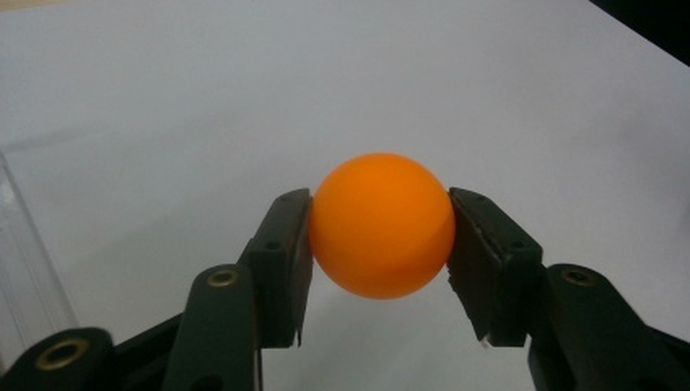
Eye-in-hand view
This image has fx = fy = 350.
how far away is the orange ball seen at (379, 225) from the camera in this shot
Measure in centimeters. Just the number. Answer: 7
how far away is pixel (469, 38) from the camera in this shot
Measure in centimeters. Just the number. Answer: 33
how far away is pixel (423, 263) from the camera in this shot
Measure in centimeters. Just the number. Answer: 8
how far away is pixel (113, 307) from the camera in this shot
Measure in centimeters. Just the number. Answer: 15
